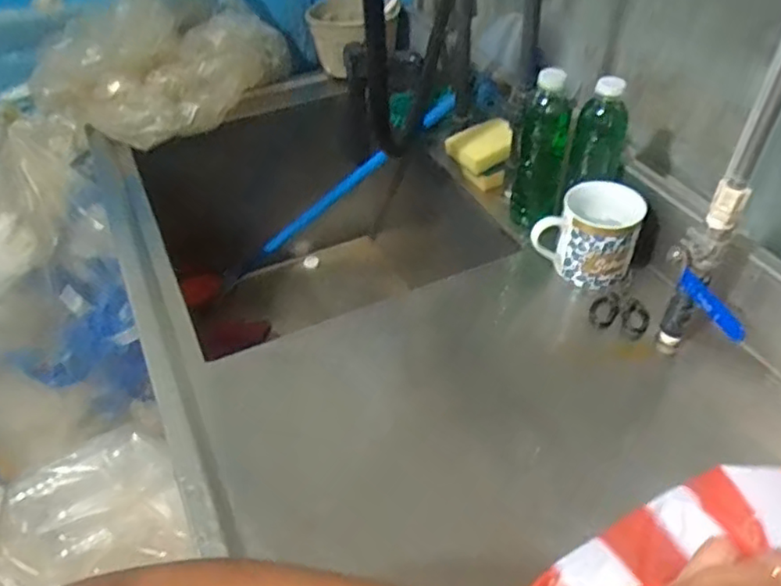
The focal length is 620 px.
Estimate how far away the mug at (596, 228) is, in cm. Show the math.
Edges: (636, 191), (556, 273)
Real span ~ 13.5 cm
Span in pixels = sqrt((636 - 556)**2 + (273 - 191)**2) = 115 px
Depth = focal length * real span / span in pixels = 620 * 13.5 / 115 = 72.8 cm
